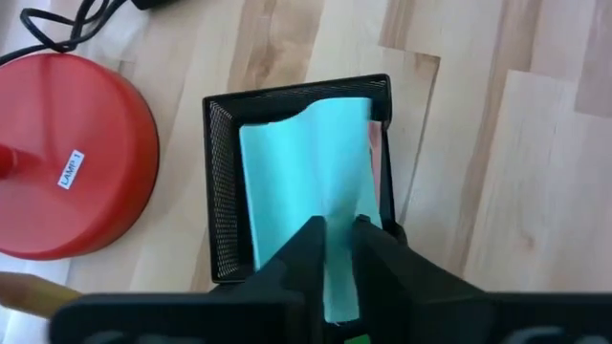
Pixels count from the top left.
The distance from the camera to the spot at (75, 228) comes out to nine inches.
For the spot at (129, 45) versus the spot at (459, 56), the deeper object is the spot at (129, 45).
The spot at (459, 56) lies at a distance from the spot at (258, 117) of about six inches.
